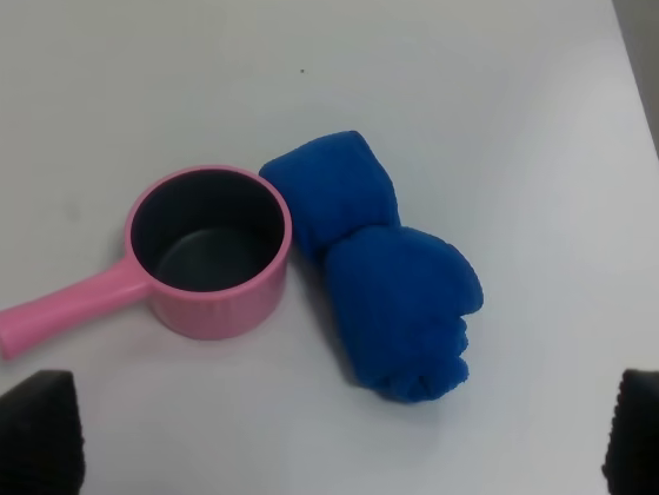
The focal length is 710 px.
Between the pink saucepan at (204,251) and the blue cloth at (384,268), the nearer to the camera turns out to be the blue cloth.
